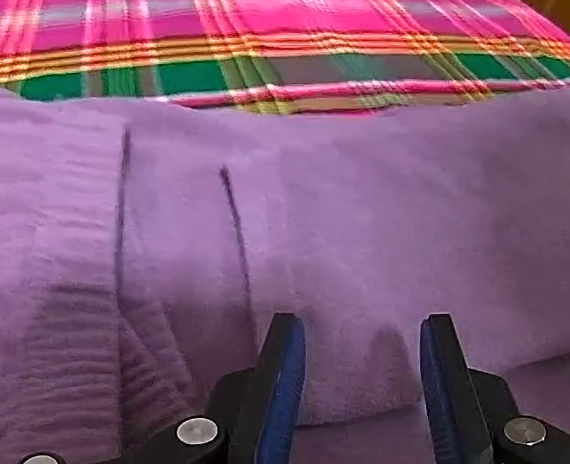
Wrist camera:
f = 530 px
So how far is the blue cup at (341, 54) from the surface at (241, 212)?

I can't find the blue cup in this picture.

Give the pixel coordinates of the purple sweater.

(24, 271)

